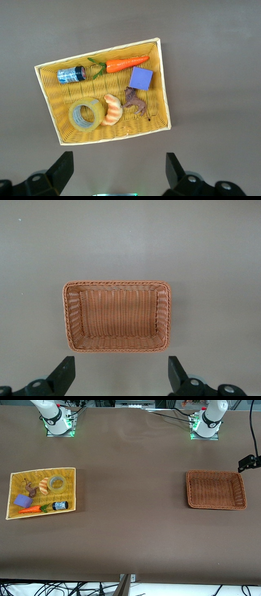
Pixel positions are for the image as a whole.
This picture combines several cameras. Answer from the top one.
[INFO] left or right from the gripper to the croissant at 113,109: left
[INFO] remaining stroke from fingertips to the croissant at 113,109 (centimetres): 37.6
